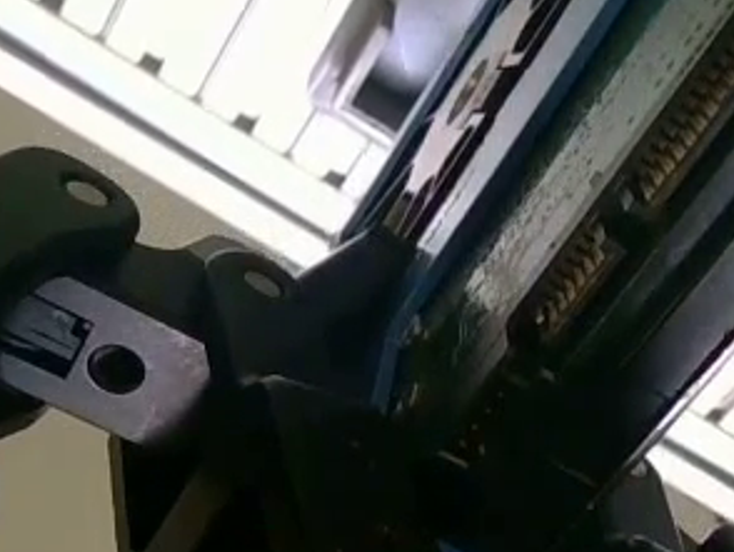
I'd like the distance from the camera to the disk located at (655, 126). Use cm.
10.2 cm
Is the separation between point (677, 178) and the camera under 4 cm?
No
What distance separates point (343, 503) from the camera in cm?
8.4 cm
